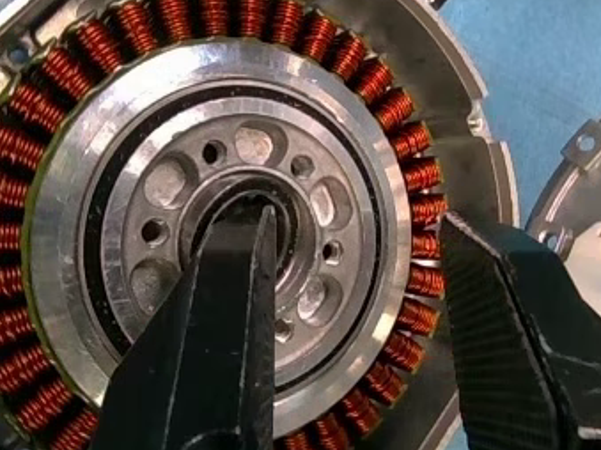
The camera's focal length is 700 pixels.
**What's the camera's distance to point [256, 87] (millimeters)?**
100

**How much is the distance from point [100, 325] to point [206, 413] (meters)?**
0.038

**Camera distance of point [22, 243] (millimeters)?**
91

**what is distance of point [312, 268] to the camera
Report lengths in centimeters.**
10.6

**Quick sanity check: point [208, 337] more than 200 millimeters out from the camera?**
no

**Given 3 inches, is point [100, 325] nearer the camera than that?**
no

